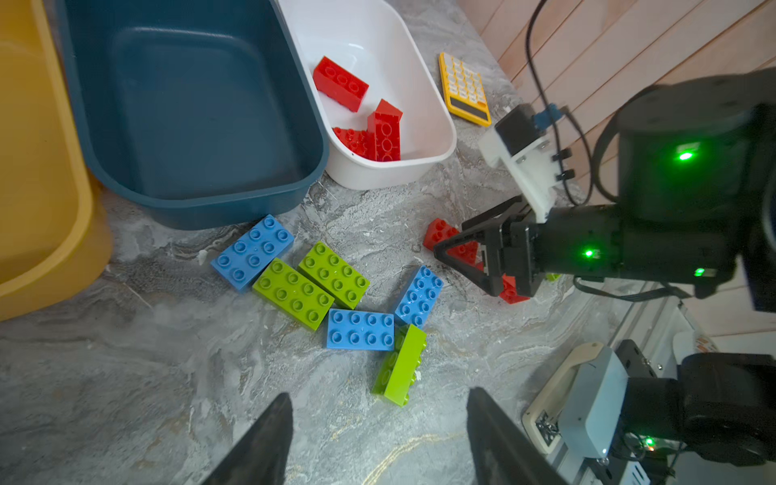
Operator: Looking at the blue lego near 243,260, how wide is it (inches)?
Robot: 1.2 inches
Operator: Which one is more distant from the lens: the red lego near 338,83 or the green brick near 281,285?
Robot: the red lego
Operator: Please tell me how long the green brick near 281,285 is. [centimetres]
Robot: 6.3 centimetres
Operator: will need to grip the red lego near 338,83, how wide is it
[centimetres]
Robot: 3.9 centimetres
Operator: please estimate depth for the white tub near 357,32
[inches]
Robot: 15.1 inches
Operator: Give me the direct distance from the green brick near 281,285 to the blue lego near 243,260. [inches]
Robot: 1.4 inches
